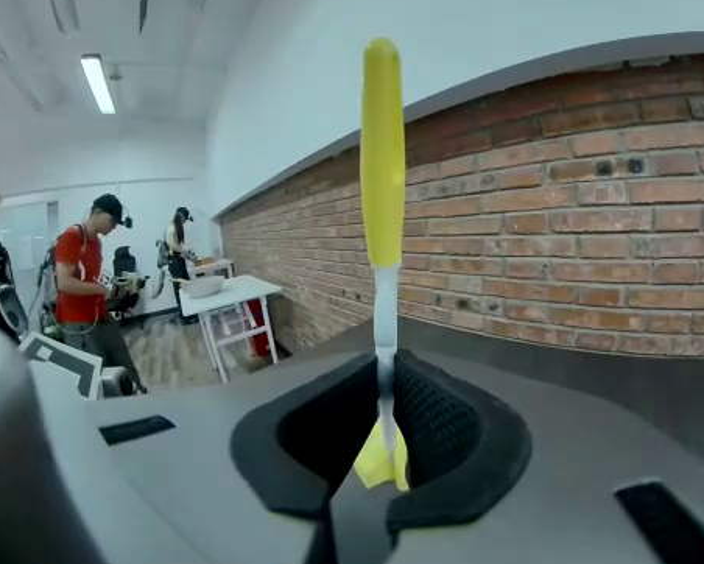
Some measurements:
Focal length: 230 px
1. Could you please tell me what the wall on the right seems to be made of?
The lower part of the wall on the right seems to be made of reddish-brown bricks.
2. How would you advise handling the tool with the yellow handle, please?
Grip it firmly by the handle.
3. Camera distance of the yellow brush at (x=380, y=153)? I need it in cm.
7.2
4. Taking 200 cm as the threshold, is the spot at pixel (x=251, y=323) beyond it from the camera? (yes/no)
No.
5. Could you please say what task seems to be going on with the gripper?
The gripper seems to be holding a tool with a yellow handle upright between its jaws.
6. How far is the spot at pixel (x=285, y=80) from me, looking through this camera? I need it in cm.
88.8
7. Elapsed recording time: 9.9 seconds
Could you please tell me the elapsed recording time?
The elapsed recording time is 9.9 seconds.
